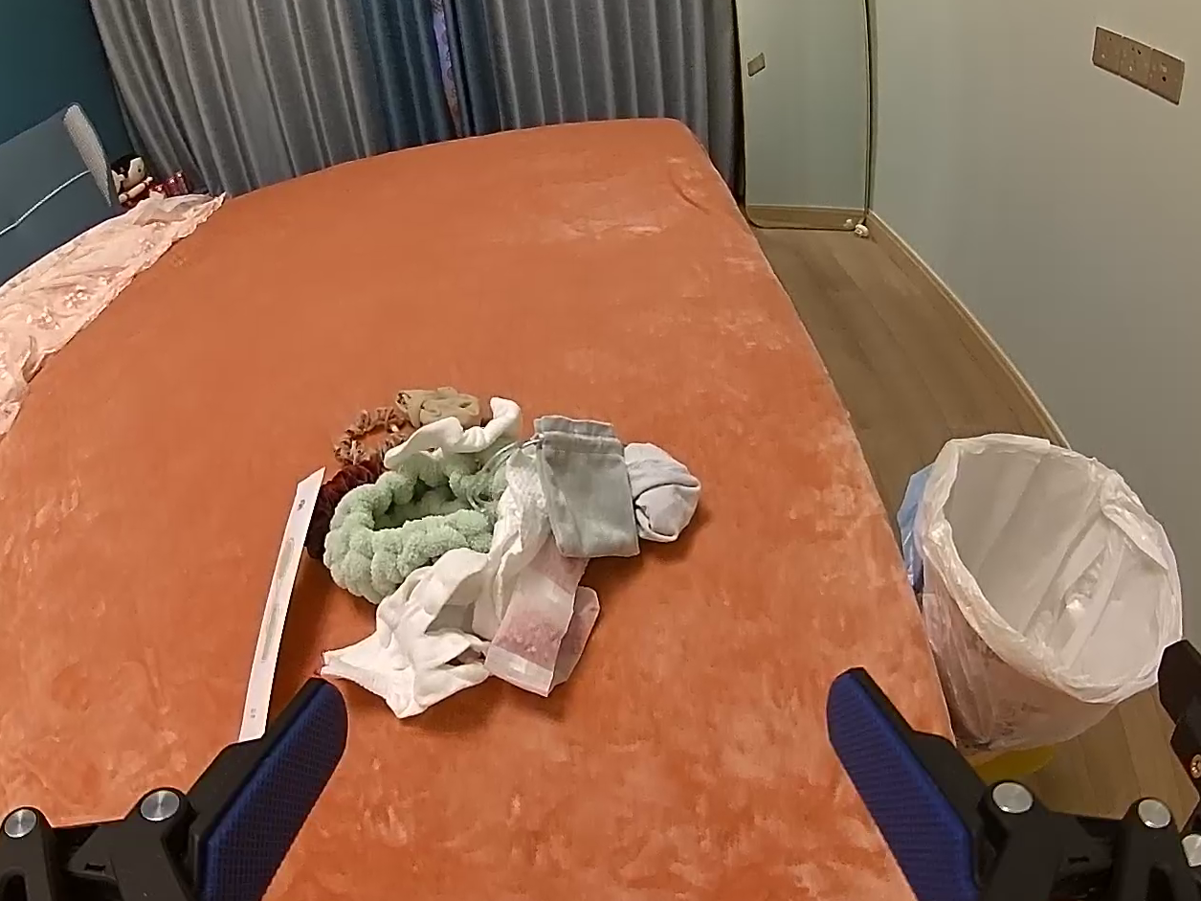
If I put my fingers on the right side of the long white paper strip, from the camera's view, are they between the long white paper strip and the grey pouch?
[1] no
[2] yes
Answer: 2
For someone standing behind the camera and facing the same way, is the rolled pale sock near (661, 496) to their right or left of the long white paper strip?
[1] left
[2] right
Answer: 2
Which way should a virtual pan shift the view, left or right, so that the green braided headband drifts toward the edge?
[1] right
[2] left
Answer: 1
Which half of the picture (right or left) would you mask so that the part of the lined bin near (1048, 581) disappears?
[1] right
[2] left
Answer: 1
